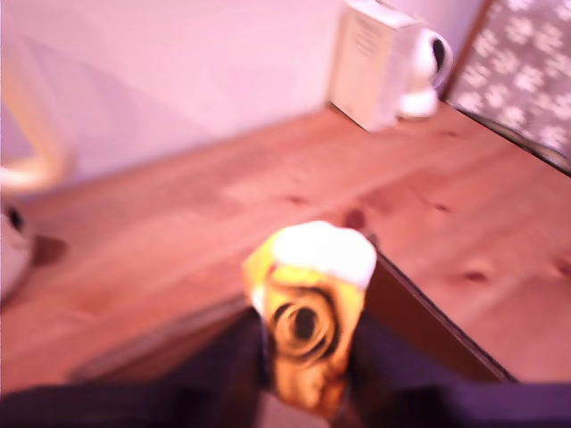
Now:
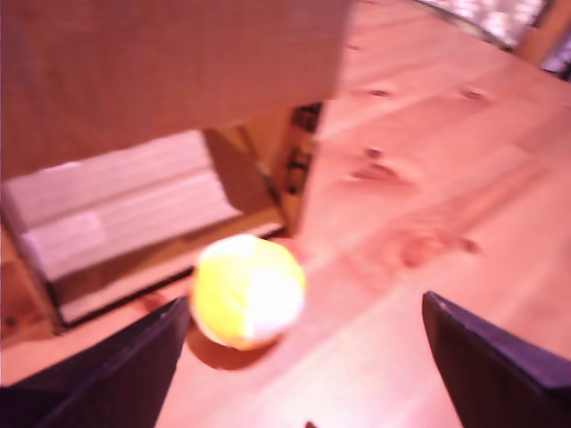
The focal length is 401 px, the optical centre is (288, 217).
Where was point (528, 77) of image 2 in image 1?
out of view
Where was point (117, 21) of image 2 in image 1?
out of view
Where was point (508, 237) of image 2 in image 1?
out of view
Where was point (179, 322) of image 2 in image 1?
on the gripper
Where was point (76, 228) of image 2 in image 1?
out of view
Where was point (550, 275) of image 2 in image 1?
out of view
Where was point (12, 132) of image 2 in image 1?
out of view
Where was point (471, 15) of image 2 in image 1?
[555, 146]
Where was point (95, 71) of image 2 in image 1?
out of view
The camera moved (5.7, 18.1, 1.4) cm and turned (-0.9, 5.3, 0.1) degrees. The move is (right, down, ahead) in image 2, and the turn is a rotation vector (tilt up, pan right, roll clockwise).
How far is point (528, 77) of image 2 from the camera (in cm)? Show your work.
In image 1: out of view, so can't triangulate
Estimated depth ≈ 49.1 cm
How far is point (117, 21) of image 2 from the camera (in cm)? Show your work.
In image 1: out of view, so can't triangulate
Estimated depth ≈ 11.6 cm
